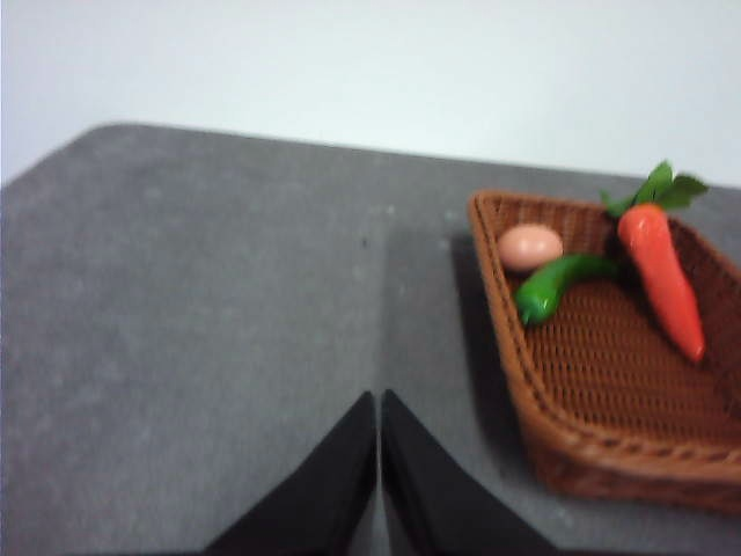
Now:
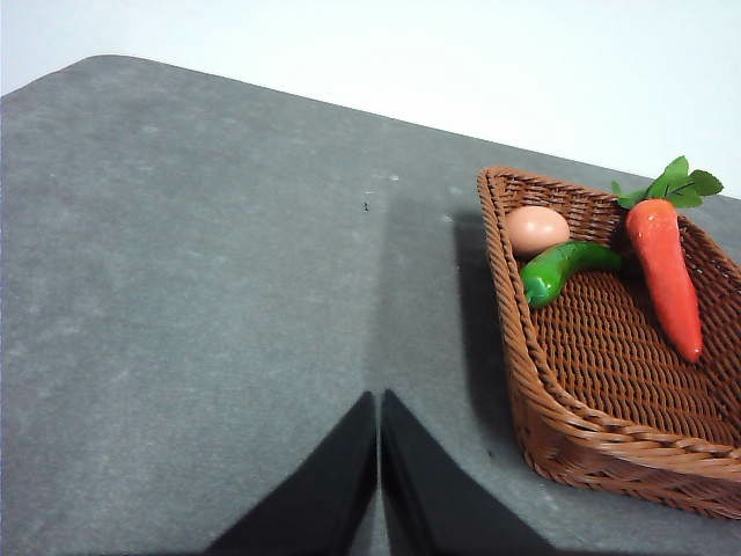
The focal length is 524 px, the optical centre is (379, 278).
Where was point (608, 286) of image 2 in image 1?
[606, 295]
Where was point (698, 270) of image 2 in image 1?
[694, 270]
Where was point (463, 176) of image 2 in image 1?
[457, 200]
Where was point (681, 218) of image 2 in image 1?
[671, 221]
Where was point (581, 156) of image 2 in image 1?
[573, 166]
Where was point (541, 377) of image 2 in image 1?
[536, 401]
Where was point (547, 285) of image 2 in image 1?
[543, 302]
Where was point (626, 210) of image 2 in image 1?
[616, 219]
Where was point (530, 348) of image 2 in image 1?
[526, 372]
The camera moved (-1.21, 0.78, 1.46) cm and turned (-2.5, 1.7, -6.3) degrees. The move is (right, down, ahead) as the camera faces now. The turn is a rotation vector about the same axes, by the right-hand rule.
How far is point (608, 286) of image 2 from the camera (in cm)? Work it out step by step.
Same point in image 1: (606, 295)
Lens distortion: small
Corrected for the turn = (606, 295) rotated by (2.5, -1.7, 6.3) degrees = (586, 296)
Parallax in x = 586 - 608 = -22 px
Pixels from centre = 586 - 379 = 207 px
Depth = (focal length * move right - pixels from centre * move ahead) / parallax = (524 * (-1.21) - 207 * 1.46) / (-22) = (-634.04 - 302.22) / (-22) = -936.26 / (-22) = 42.6 cm
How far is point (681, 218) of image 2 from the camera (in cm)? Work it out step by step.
Same point in image 1: (671, 221)
Lens distortion: small
Corrected for the turn = (671, 221) rotated by (2.5, -1.7, 6.3) degrees = (658, 230)
Parallax in x = 658 - 681 = -23 px
Pixels from centre = 658 - 379 = 279 px
Depth = (focal length * move right - pixels from centre * move ahead) / parallax = (524 * (-1.21) - 279 * 1.46) / (-23) = (-634.04 - 407.34) / (-23) = -1041.38 / (-23) = 45.3 cm
